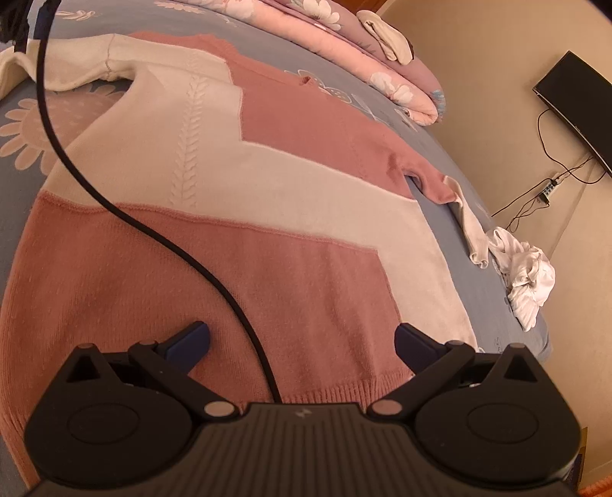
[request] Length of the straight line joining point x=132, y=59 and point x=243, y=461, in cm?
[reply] 36.6
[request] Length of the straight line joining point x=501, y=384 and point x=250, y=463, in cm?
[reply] 6.8
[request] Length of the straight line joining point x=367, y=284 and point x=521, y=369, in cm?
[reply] 18.1
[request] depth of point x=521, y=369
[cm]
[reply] 6.8
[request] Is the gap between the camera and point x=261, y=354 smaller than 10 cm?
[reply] No.
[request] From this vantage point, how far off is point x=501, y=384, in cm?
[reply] 6.0
